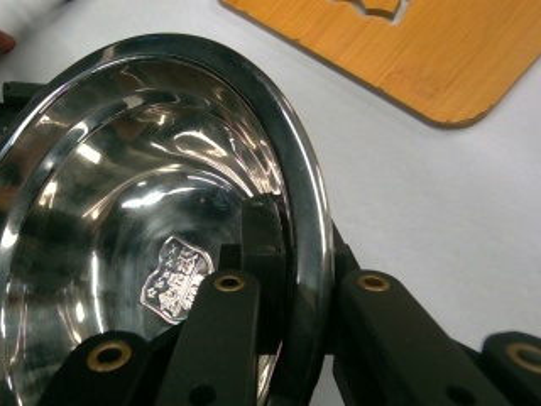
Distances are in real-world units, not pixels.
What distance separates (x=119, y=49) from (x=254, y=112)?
2.23 inches

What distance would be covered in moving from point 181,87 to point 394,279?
8.3 cm

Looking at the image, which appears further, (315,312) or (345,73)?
(345,73)

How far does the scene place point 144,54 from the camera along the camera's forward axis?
0.108 meters

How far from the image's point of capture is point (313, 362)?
2.79 inches

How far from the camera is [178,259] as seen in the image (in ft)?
0.417

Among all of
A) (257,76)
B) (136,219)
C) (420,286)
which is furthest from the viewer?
(136,219)

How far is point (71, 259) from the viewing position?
5.69 inches

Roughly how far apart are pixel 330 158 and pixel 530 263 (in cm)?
7.1

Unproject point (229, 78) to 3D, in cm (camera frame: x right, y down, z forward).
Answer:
(-1.1, -3.2, 9.4)

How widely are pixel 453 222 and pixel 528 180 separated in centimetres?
2.6

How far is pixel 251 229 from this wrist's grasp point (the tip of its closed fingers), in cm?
3.3

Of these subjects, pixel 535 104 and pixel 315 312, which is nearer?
pixel 315 312

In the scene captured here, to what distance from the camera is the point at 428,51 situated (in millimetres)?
138

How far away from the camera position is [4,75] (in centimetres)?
22.7

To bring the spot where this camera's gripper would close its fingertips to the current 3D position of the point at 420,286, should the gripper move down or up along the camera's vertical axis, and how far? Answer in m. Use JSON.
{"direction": "down", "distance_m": 0.020}

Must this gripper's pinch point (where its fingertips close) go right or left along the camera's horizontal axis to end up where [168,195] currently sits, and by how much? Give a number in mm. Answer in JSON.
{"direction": "left", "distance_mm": 41}

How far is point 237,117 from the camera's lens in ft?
0.331

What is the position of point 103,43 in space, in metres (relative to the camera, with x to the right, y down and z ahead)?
(-0.094, -0.090, 0.202)

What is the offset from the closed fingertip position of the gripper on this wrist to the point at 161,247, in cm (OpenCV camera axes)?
(-4.2, 1.0, 2.0)

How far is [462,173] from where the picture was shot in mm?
126

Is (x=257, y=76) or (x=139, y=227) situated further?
(x=139, y=227)

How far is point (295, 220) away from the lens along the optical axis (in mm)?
78

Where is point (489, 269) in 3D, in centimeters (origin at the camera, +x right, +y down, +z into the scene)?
(6.7, 2.1, 11.6)

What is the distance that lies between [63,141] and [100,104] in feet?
0.082

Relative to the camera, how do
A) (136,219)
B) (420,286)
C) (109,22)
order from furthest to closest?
1. (109,22)
2. (136,219)
3. (420,286)
